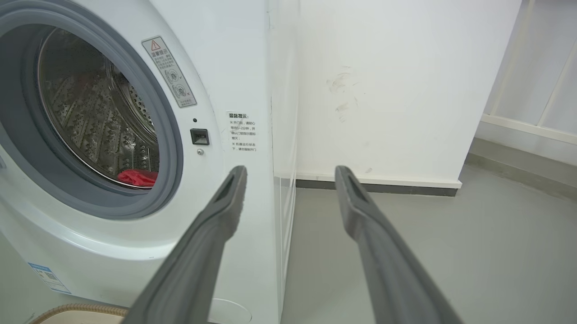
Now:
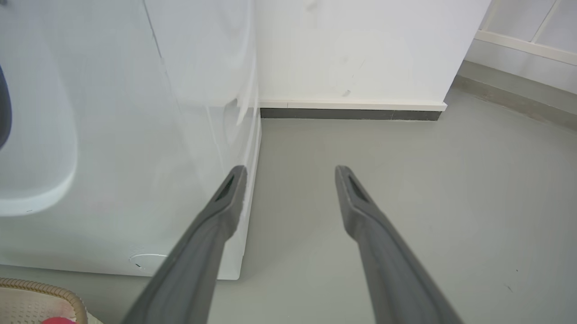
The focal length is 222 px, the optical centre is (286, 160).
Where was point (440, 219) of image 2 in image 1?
[459, 291]
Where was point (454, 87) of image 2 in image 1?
[470, 164]
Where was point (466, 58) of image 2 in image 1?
[479, 138]
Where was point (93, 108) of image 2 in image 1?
hidden
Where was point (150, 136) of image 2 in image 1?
[255, 217]
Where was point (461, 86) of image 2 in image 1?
[477, 163]
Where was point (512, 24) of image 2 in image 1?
[518, 111]
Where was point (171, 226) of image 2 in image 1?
[244, 275]
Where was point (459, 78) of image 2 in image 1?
[473, 156]
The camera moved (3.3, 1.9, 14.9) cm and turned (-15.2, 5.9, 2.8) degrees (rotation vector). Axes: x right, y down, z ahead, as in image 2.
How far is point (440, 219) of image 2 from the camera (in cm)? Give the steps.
Match in image 1: (459, 291)
Lens distortion: too large to triangulate
Depth ≈ 53.7 cm
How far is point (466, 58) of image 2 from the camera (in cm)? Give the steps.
Match in image 1: (479, 138)
Lens distortion: too large to triangulate
Depth ≈ 112.3 cm
